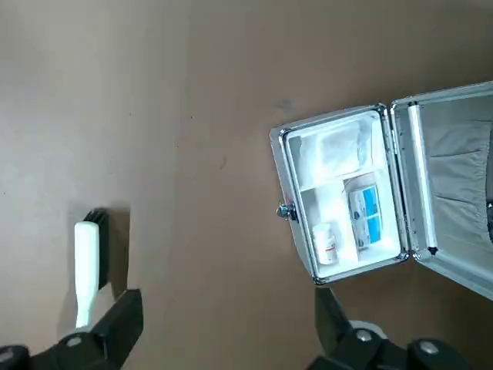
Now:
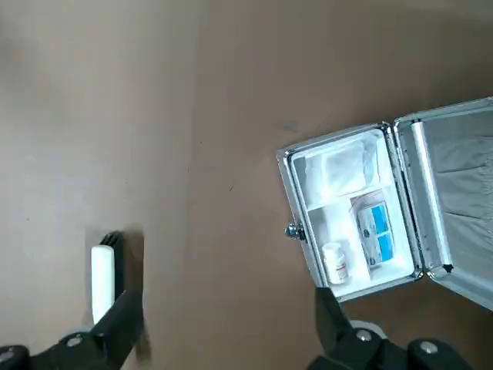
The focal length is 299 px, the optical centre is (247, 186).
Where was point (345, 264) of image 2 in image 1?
[334, 245]
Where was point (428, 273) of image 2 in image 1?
[414, 255]
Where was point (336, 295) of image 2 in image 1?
[324, 275]
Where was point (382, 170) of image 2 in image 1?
[376, 153]
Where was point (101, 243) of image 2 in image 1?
[85, 219]
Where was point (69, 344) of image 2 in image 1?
on the gripper
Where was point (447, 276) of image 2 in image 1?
[431, 258]
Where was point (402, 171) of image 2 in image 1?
[396, 154]
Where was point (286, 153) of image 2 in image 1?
[282, 131]
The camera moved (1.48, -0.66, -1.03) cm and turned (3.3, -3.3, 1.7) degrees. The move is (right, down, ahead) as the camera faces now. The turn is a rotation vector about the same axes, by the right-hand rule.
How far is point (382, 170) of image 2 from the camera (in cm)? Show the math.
Match in image 1: (376, 153)
Lens distortion: small
Without the rotation = (376, 153) rotated by (-3.3, 3.3, -1.7) degrees = (395, 166)
Disparity in x = 395 - 382 = 13 px
Pixels from centre = 395 - 247 = 148 px
Depth = (focal length * move right - pixels from centre * move ahead) / disparity = (299 * 1.48 - 148 * (-1.03)) / 13 = (442.52 - (-152.44)) / 13 = 594.96 / 13 = 45.8 cm
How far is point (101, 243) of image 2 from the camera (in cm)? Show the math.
Match in image 1: (85, 219)
Lens distortion: small
Without the rotation = (85, 219) rotated by (-3.3, 3.3, -1.7) degrees = (107, 240)
Disparity in x = 107 - 101 = 6 px, too small to triangulate
Estimated depth: about 54.2 cm
